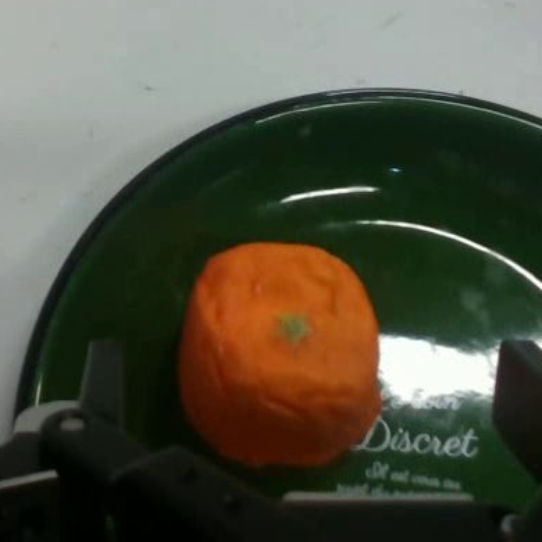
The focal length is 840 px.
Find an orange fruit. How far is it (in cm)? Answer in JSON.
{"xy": [281, 352], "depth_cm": 22.3}
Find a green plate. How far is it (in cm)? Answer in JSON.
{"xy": [145, 236], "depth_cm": 26.3}
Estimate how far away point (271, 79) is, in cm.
31.7
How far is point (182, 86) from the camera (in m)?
0.317
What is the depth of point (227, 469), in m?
0.254
